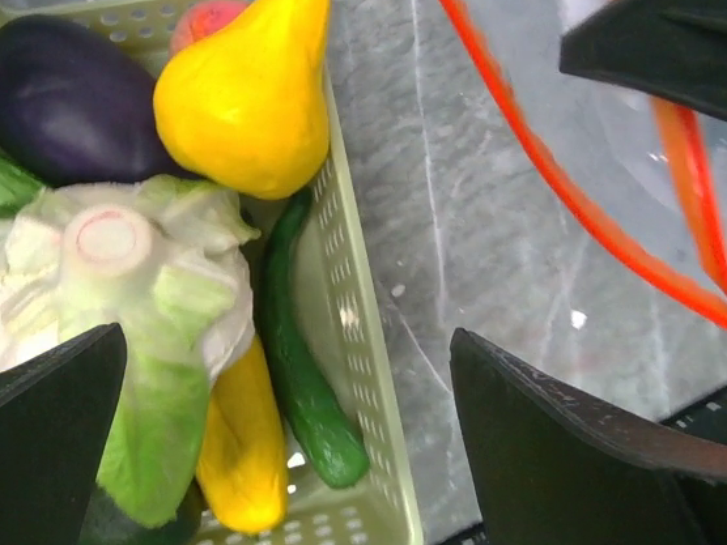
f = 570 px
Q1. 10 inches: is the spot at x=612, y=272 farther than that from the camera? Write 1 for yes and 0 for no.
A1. 1

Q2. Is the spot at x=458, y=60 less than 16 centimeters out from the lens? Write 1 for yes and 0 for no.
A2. 0

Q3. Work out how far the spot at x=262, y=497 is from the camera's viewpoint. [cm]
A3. 25.3 centimeters

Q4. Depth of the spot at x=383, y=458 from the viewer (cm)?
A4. 25.3 centimeters

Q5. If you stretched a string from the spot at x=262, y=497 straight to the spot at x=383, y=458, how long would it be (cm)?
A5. 5.8 centimeters

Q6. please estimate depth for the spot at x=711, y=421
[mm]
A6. 342 millimeters

